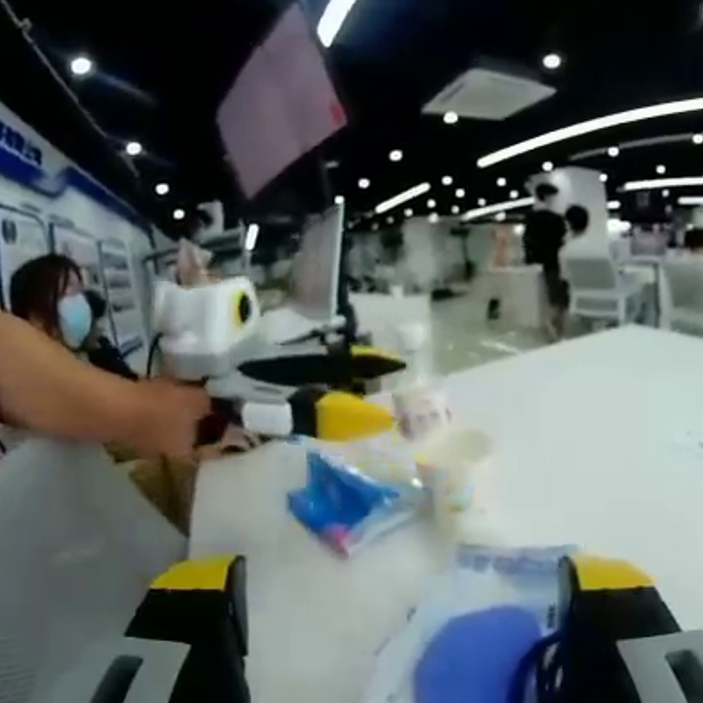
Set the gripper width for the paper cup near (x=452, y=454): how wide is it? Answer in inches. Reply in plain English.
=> About 2.0 in, judging by the image.
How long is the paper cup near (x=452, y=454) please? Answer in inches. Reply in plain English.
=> Around 3.3 in long.
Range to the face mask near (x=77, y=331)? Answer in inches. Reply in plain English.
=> About 23.1 in from the camera.
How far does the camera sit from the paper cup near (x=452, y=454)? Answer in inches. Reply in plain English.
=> Looks like 12.7 in.
